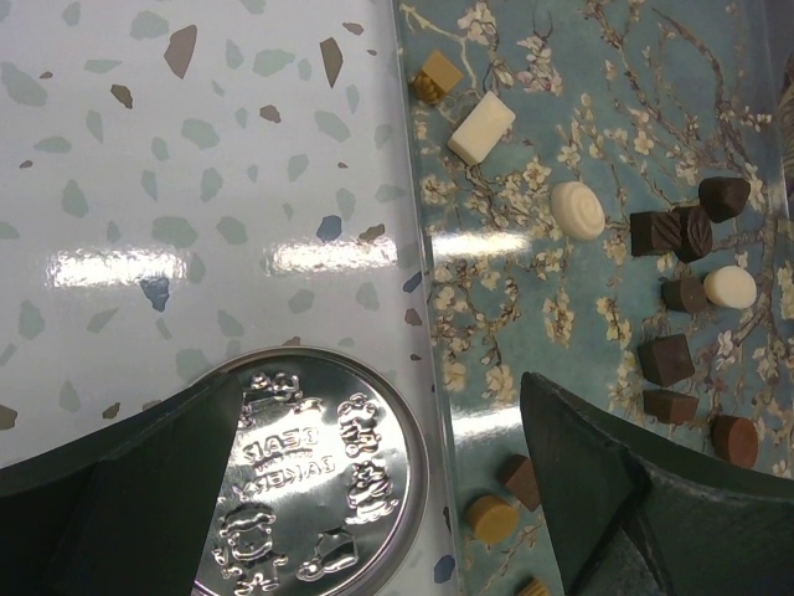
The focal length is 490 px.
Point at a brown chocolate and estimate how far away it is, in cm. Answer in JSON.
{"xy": [665, 359], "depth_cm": 28.6}
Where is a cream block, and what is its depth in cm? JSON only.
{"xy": [489, 121], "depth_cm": 25.9}
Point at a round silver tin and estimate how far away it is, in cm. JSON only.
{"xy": [324, 496], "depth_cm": 24.5}
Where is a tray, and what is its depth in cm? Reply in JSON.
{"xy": [640, 98], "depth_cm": 31.0}
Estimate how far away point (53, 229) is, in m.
0.215
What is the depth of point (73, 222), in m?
0.217
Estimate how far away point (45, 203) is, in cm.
21.4
